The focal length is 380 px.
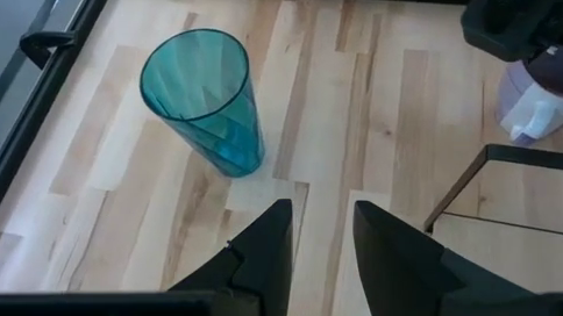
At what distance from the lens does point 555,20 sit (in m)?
0.24

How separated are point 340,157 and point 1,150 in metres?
0.41

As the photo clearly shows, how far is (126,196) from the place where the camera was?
1.444ft

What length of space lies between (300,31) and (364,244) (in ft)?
1.50

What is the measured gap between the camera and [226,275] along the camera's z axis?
6.4cm

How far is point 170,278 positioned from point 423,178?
0.29m

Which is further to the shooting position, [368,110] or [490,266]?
[368,110]

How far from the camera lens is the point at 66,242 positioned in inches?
16.79

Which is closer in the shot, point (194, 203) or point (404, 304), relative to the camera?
point (404, 304)

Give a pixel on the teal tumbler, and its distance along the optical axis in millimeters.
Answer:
[205, 100], 390 millimeters

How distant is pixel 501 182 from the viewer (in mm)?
393

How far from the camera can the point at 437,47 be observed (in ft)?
1.55

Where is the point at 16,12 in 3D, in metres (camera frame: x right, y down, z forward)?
(-1.323, -0.729, 1.875)

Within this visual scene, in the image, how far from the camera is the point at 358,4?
0.52 m

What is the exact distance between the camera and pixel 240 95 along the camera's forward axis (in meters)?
0.29

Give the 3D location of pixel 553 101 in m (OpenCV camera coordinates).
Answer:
(0.240, -0.050, 0.324)

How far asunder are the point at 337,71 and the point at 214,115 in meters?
0.23

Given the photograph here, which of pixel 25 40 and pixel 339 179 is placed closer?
pixel 339 179
